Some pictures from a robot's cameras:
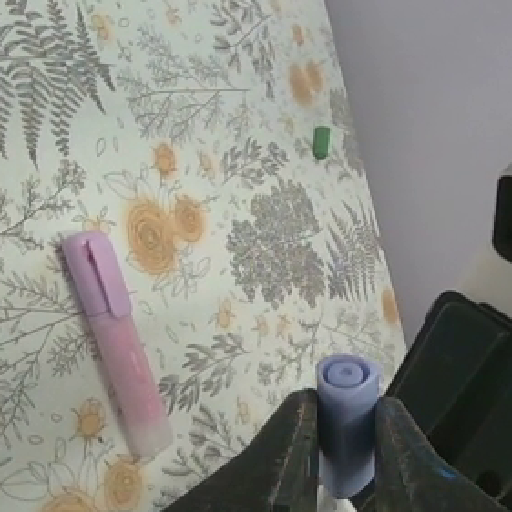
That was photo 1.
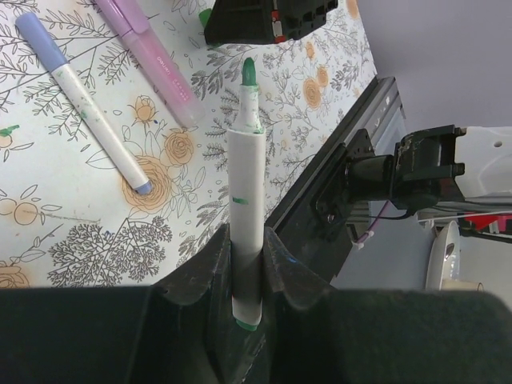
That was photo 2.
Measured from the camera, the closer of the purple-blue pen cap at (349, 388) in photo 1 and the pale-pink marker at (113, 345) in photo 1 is the purple-blue pen cap.
